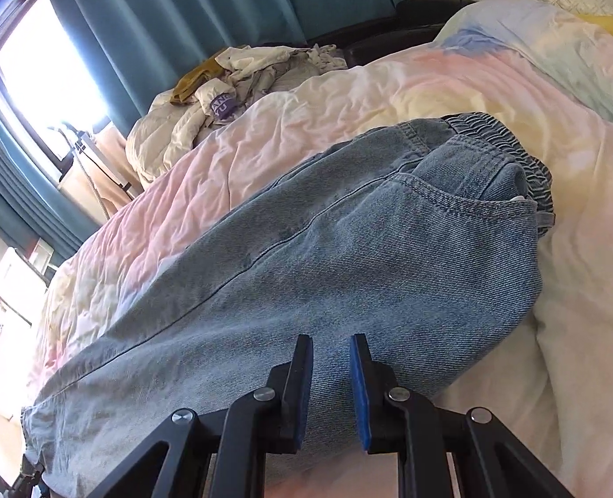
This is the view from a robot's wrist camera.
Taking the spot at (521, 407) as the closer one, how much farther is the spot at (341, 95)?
Approx. 309 mm.
